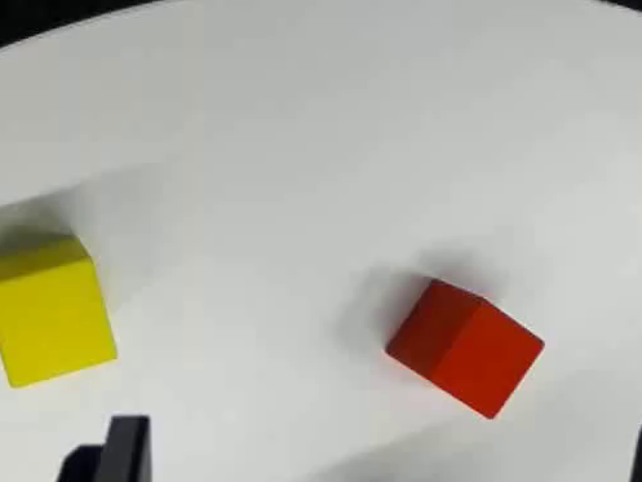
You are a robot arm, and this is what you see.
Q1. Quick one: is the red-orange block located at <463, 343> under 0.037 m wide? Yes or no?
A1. No

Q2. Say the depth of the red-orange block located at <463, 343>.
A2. 0.467 m

